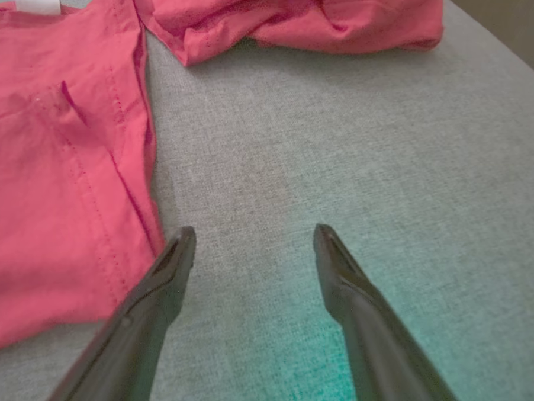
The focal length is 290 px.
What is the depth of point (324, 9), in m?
0.145
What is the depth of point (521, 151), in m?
0.142
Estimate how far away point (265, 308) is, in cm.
10.7
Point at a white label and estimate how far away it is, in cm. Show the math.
Position in the image: (38, 2)
Edge pixels: (15, 4), (61, 4)
Span in the image = 61 - 15 = 46 px
Real span ≈ 2.8 cm
Distance = focal length * real span / span in the image = 290 * 2.8 / 46 = 17.7 cm
